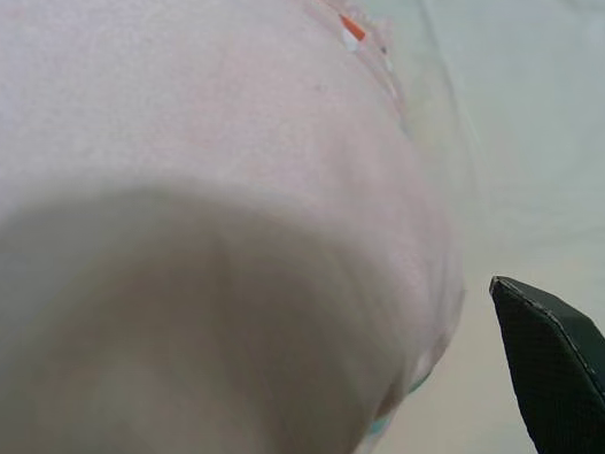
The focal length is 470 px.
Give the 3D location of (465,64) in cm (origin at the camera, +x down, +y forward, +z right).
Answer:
(-15.9, 45.2, 16.0)

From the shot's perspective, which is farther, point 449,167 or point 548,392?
point 449,167

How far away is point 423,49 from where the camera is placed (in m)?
0.417

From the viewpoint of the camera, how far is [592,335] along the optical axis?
3.20 inches

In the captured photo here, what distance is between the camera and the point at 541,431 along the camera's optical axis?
8.7 centimetres

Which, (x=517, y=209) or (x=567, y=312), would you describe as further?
(x=517, y=209)

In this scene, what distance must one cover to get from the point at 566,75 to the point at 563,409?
1.450 ft

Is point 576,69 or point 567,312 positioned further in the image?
point 576,69

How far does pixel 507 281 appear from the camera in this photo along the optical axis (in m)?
0.107

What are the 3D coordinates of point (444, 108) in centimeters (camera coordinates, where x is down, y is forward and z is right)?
(-10.3, 40.1, 12.4)

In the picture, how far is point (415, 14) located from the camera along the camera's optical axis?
430mm

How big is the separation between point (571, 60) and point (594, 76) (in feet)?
0.095

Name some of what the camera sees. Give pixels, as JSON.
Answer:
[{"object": "pillow", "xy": [178, 224]}]

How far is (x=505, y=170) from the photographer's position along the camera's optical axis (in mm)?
395

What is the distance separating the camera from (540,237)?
354mm

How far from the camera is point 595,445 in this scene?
0.071 m

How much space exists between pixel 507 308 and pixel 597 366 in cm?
2.8

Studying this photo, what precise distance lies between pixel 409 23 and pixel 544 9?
16.1 centimetres
